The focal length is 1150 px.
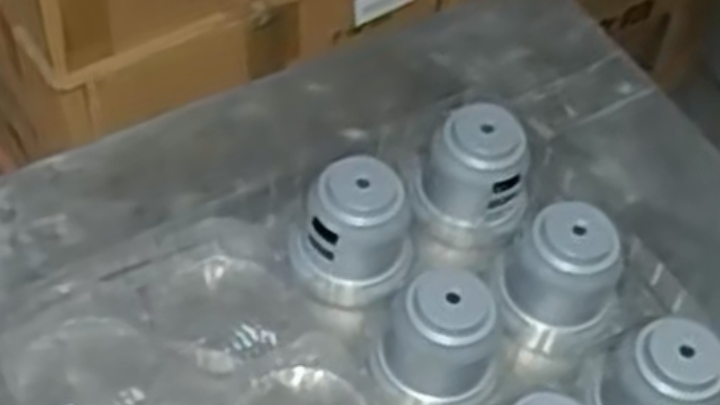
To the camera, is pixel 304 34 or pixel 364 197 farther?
pixel 304 34

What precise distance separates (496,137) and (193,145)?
0.262 meters

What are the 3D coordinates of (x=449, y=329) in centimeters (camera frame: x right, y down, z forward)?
(5.8, 8.3, 75.1)

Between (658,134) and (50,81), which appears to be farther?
(50,81)

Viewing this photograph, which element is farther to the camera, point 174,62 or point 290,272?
point 174,62

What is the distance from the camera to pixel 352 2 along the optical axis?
1.404 m

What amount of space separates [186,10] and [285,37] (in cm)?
15.3

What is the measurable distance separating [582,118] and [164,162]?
35.6 centimetres

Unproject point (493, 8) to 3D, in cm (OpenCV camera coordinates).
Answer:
(12.2, -17.7, 107.0)

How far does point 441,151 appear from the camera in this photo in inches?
33.62

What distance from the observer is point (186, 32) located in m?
1.294

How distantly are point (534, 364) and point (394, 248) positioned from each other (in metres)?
0.130

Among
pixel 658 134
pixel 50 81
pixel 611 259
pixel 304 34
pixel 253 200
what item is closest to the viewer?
pixel 611 259

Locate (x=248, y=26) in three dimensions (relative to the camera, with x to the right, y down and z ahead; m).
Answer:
(-0.129, -0.205, 1.340)

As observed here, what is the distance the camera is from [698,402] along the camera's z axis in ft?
2.447

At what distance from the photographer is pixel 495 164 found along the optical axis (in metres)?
0.844

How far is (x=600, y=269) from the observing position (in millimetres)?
797

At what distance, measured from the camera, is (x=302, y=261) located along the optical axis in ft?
2.726

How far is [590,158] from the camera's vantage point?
3.165 ft

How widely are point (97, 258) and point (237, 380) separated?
0.456 feet

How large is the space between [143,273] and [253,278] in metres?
0.083

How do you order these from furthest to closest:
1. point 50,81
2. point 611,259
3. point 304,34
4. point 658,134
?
point 304,34, point 50,81, point 658,134, point 611,259

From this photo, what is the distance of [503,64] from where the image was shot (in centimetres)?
101.8
